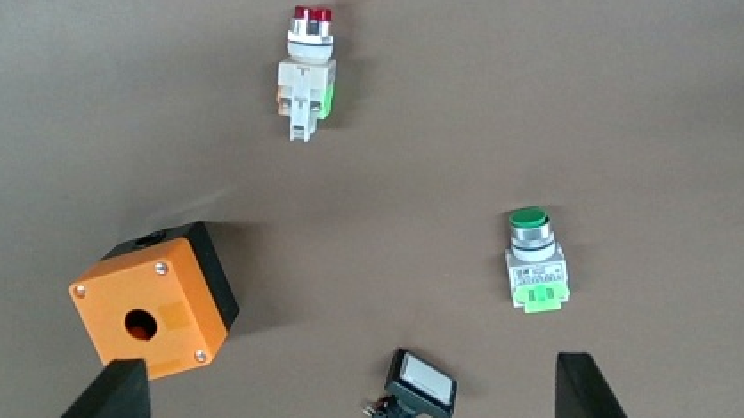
Question: Does the orange box at (153,299) stretch wider than 0.2 m? Yes or no?
Answer: no

Question: I want to know how far the orange box at (153,299) is from the camera. No need to be exact.
Answer: It's about 0.43 m away.

